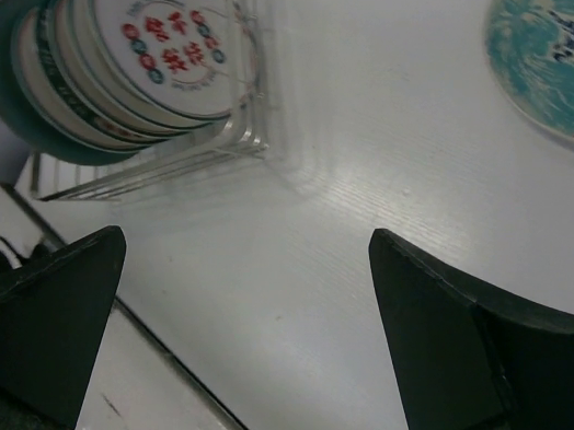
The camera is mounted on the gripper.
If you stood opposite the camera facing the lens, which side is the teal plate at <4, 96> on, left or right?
right
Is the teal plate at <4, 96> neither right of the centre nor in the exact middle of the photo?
yes
